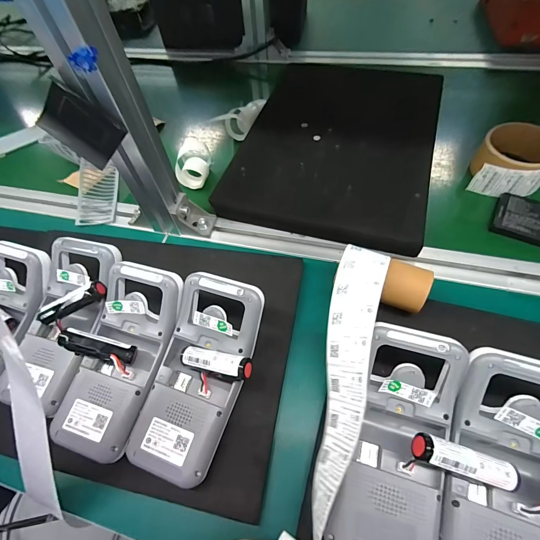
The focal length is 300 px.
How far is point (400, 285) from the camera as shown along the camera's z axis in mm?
283

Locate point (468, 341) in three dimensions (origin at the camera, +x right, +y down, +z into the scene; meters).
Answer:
(0.181, 0.067, 0.281)

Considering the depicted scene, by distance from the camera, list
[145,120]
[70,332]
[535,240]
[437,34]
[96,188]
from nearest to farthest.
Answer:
[70,332]
[145,120]
[535,240]
[96,188]
[437,34]

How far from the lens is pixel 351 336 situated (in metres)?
0.237

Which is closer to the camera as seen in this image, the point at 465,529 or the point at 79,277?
the point at 465,529

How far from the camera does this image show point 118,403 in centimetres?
25.1

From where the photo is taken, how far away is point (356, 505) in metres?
0.204

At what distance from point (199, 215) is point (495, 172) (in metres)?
0.365

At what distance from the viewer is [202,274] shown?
0.909 feet

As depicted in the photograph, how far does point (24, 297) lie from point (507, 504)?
1.491 ft

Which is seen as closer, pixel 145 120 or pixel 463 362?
pixel 463 362

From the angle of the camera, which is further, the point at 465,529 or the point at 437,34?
the point at 437,34

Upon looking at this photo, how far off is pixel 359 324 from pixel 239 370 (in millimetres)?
102

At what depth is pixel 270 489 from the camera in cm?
23.8

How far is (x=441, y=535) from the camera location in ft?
0.652

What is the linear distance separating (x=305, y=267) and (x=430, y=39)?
651 millimetres

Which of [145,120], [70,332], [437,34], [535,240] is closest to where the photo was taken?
[70,332]

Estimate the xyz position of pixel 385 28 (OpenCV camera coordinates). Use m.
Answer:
(0.246, -0.515, 0.697)

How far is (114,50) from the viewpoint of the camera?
24.7cm

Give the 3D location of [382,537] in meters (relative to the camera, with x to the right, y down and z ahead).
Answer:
(0.076, 0.182, 0.195)

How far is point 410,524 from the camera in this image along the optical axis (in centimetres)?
19.7

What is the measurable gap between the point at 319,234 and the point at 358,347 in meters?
0.175

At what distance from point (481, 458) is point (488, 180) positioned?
0.323 m
